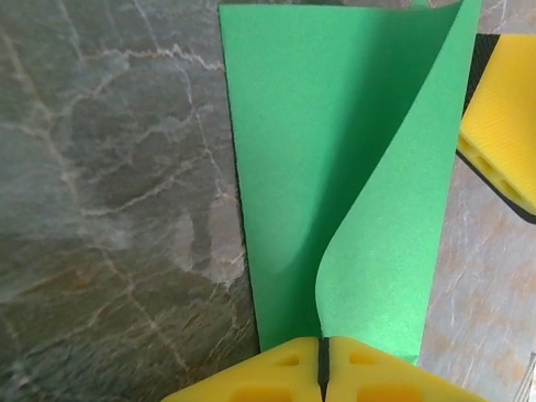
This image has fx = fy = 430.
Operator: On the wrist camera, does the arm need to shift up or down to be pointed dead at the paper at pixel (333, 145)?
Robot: up
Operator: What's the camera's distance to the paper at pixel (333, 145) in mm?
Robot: 94 mm
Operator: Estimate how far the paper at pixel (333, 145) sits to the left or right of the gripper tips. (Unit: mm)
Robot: right 2 mm
